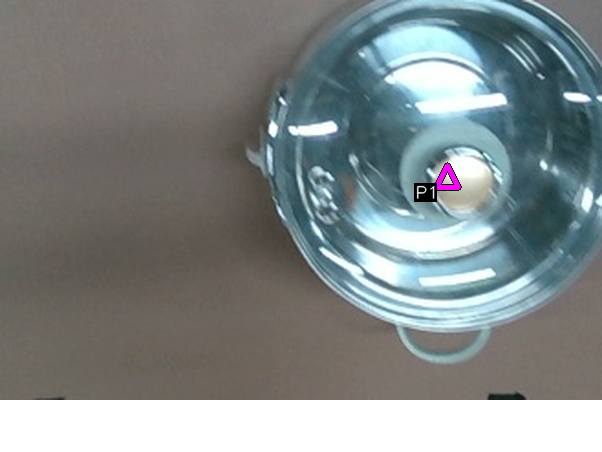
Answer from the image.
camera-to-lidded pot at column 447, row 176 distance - 431 mm
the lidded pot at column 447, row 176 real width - 241 mm
